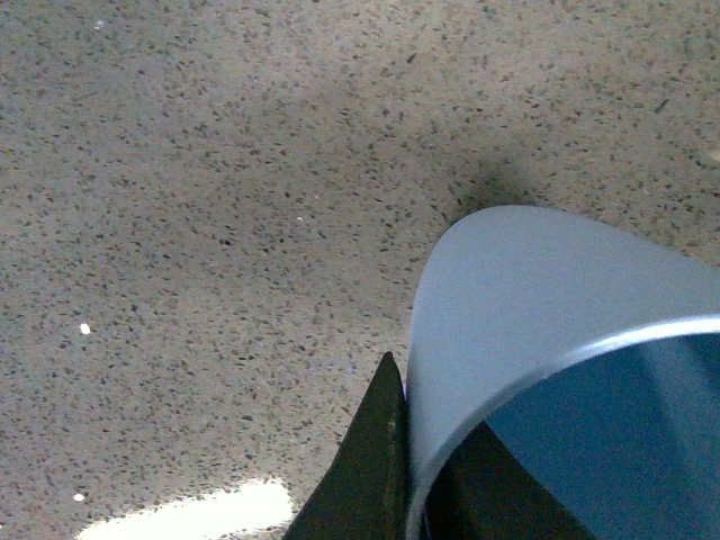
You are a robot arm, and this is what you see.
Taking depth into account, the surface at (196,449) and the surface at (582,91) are 8.1 in apart.
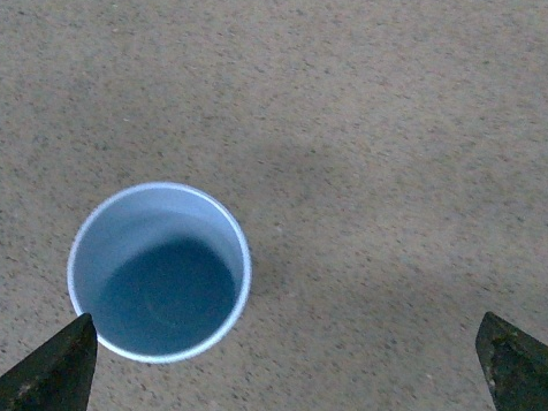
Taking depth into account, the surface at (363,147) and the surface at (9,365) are 10.7 in apart.
